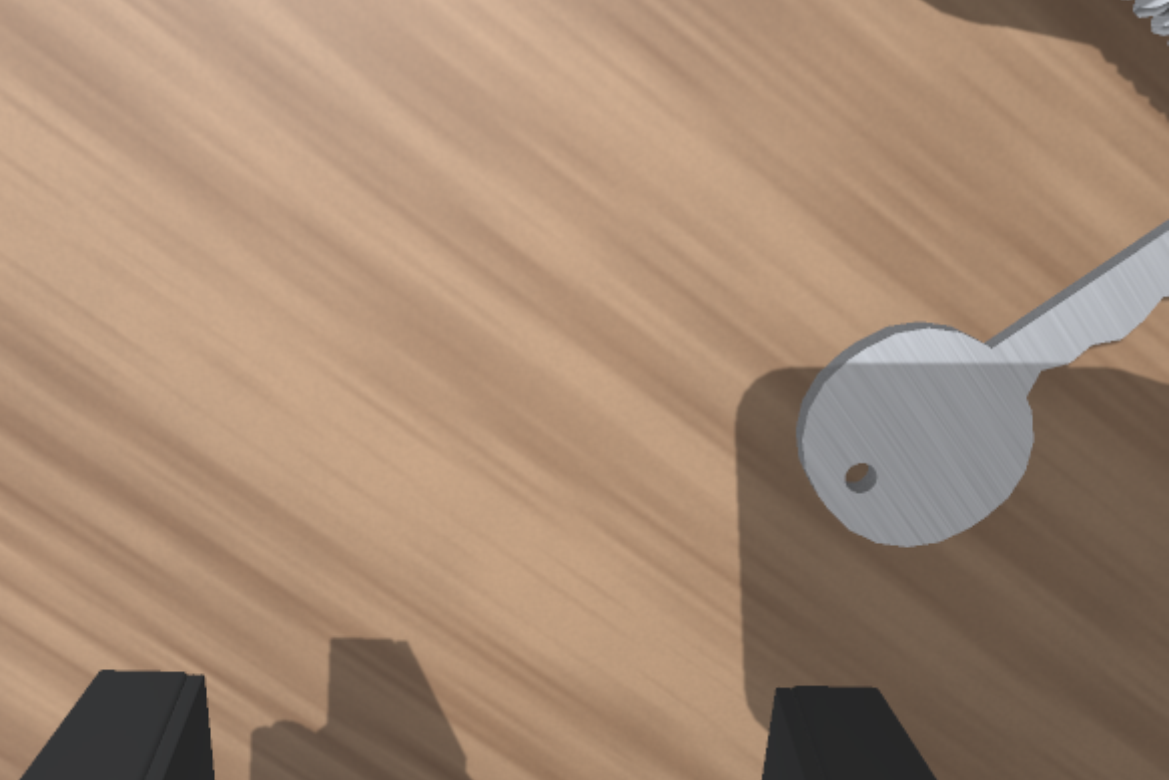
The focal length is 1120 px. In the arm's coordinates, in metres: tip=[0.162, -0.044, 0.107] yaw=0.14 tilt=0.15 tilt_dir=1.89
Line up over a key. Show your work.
Key: at (957, 404)
Going straight down, the gripper lands at: (504, 544)
Gap right in the picture: about 0.055 m
Gap up in the picture: about 0.023 m
Picture right, in the arm's axes = (cos(yaw), sin(yaw)) = (cos(0.14), sin(0.14)) = (0.990, 0.140)
Picture up, in the arm's axes = (-sin(yaw), cos(yaw)) = (-0.140, 0.990)
Move = gap right * picture right + gap up * picture up = 0.055 * (0.990, 0.140) + 0.023 * (-0.140, 0.990) = (0.051, 0.030) m
Target = tip + move = (0.162, -0.044) + (0.051, 0.030) = (0.213, -0.014) m
Distance to move = sqrt(0.051^2 + 0.030^2) = 0.059 m
Lined up already (within 0.02 m)? 0.059 >= 0.02, so no
